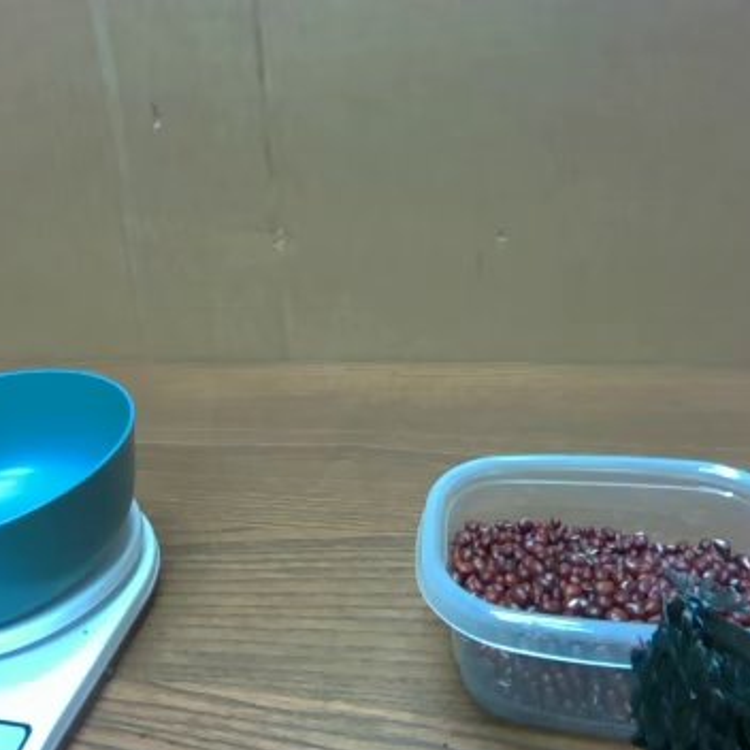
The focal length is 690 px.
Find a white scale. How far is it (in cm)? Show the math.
Location: (47, 650)
Opposite edges: (21, 618), (105, 671)
Span in pixels = sqrt((105 - 21)^2 + (671 - 618)^2) = 99 px
Physical span: about 4.5 cm
Distance from the camera = focal length * physical span / span in pixels = 690 * 4.5 / 99 = 31.4 cm
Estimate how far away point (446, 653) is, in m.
0.324
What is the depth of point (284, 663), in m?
0.326
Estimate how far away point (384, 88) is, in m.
0.546
